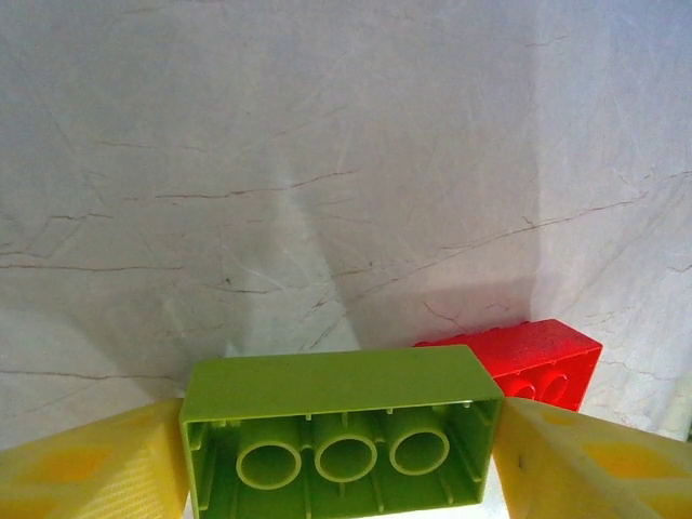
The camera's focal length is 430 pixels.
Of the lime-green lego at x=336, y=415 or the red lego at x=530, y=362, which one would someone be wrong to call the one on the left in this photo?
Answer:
the red lego
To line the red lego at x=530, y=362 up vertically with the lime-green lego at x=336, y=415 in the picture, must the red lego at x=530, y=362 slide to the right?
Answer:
no
